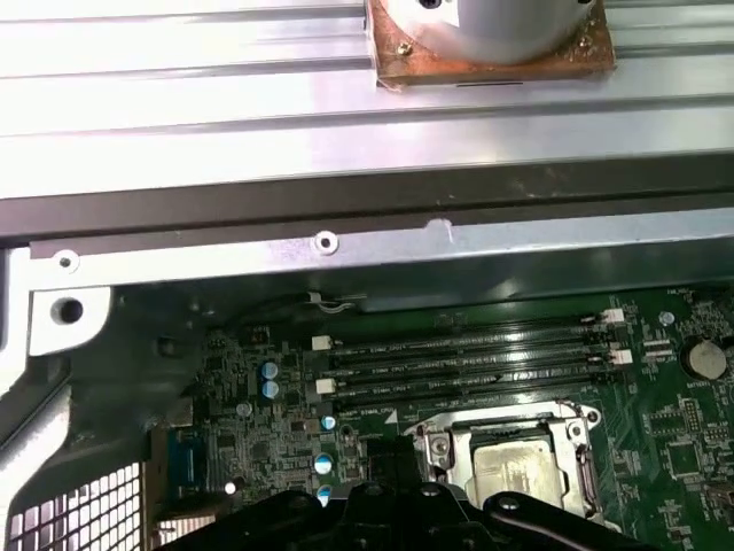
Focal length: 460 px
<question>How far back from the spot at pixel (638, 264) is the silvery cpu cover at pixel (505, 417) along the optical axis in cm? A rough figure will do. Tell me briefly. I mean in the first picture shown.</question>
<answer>4 centimetres, approximately.</answer>
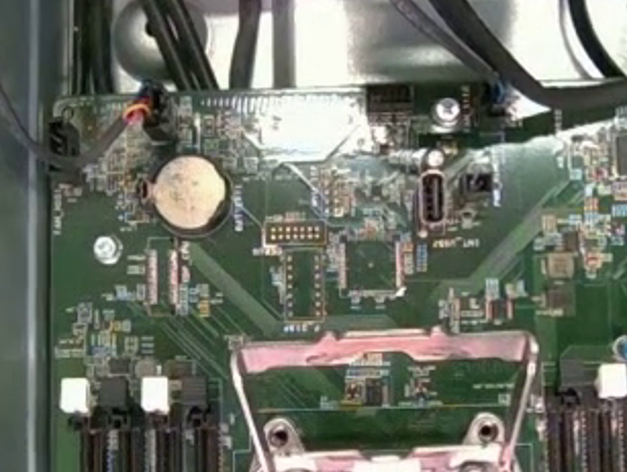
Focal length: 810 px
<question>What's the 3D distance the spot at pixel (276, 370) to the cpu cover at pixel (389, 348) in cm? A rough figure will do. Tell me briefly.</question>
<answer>Just about 3 centimetres.</answer>
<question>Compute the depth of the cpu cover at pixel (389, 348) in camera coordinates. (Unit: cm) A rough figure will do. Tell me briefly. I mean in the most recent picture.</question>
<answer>Close to 22 centimetres.</answer>
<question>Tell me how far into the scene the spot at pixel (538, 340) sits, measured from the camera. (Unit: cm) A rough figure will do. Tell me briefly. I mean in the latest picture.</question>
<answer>About 22 centimetres from the camera.</answer>
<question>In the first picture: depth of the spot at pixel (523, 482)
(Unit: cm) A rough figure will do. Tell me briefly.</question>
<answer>Somewhere near 22 centimetres.</answer>
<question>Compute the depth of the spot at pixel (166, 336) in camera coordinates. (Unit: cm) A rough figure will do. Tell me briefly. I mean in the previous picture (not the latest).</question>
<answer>The depth is 15 centimetres.</answer>
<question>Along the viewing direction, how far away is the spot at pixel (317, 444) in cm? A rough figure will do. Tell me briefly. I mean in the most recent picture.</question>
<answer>The camera is 21 centimetres from the spot at pixel (317, 444).</answer>
